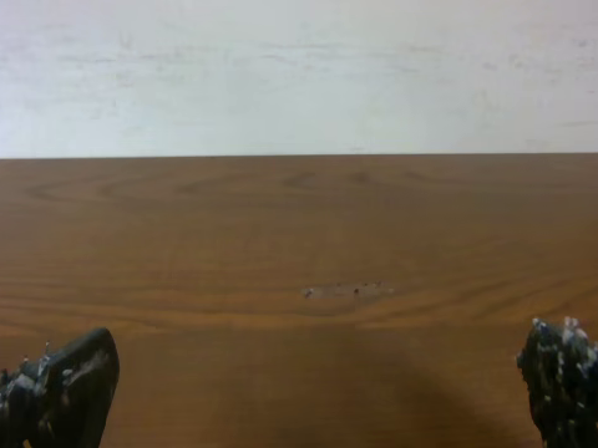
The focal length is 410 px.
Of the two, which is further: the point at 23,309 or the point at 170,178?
the point at 170,178

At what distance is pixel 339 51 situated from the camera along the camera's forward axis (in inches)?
21.03

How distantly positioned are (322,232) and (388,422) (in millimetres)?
220

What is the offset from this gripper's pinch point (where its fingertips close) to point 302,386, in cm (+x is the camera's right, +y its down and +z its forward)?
(0.0, 7.7, 18.3)

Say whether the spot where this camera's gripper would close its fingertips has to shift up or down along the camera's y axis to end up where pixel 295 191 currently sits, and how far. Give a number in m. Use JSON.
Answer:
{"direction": "up", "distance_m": 0.076}

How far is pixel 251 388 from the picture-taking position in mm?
277

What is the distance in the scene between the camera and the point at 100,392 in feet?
0.290

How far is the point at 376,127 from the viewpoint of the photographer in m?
0.589

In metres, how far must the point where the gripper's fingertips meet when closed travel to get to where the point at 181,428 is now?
0.199

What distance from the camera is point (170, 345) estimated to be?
0.310m

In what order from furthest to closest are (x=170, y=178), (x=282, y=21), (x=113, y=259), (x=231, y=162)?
(x=231, y=162) > (x=170, y=178) > (x=282, y=21) > (x=113, y=259)

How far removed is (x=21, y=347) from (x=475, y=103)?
59.7 cm

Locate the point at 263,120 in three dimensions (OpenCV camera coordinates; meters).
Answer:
(-0.050, -0.149, 0.581)

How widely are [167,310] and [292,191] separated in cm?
23.2

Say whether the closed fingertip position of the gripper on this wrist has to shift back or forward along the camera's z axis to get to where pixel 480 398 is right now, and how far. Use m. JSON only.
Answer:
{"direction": "forward", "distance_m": 0.171}

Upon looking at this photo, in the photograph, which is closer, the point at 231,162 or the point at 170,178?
the point at 170,178

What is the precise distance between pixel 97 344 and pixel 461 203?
466mm

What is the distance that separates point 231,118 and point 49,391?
0.541 meters

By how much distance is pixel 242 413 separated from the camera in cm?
26.1

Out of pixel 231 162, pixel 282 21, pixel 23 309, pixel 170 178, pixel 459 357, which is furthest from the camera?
pixel 231 162

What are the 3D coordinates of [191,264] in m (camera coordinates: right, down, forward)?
(-0.103, 0.039, 0.392)

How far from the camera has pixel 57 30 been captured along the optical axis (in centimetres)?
51.7

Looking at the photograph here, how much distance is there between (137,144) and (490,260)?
0.496m

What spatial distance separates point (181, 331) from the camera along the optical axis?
320 millimetres

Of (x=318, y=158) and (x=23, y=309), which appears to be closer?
(x=23, y=309)

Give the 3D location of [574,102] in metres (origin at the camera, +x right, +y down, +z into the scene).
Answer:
(0.405, -0.178, 0.574)

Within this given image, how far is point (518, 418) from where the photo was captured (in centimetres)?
25.4
